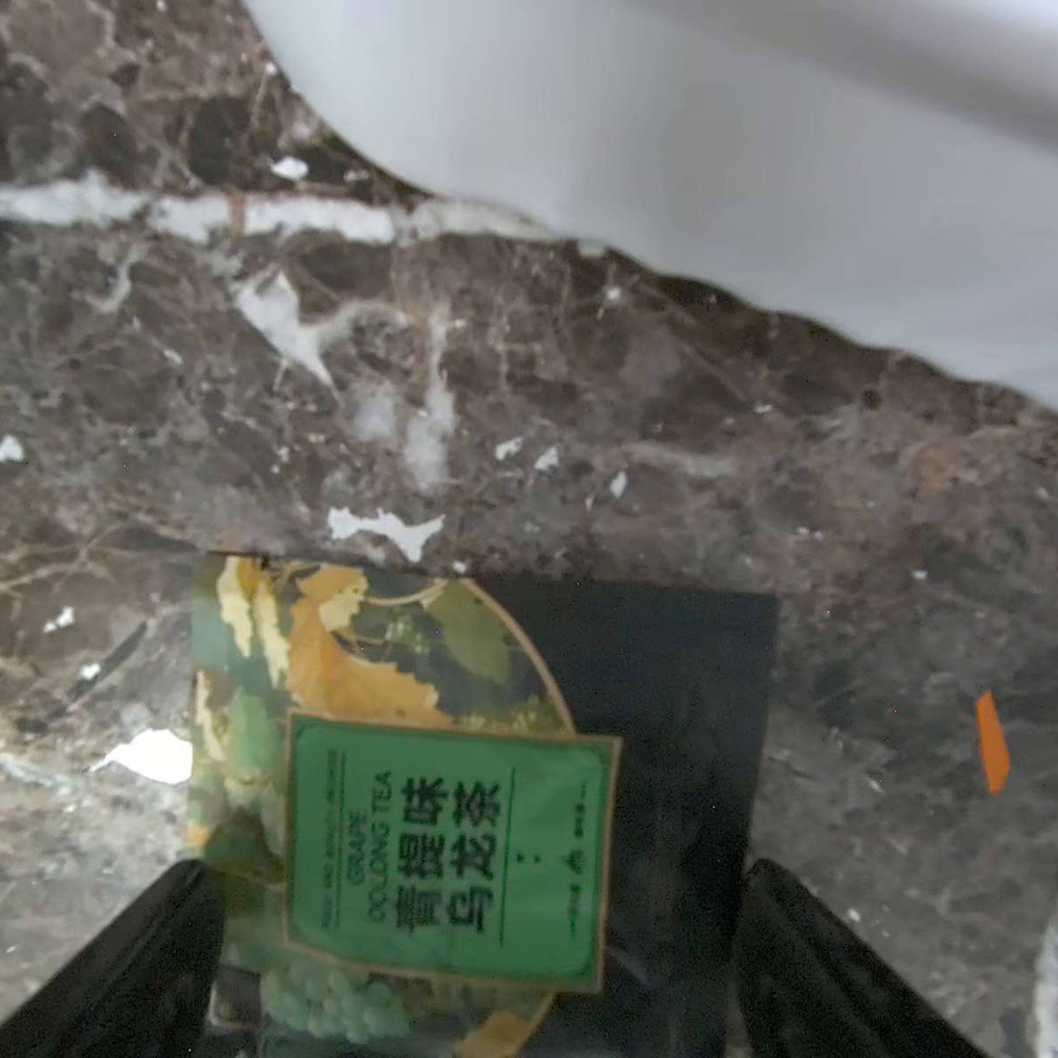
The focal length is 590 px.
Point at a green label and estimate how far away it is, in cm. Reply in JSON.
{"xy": [450, 835], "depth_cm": 8.9}
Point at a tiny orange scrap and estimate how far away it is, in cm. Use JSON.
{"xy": [996, 758], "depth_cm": 9.6}
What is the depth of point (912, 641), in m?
0.096
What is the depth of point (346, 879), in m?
0.089
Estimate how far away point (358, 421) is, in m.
0.094
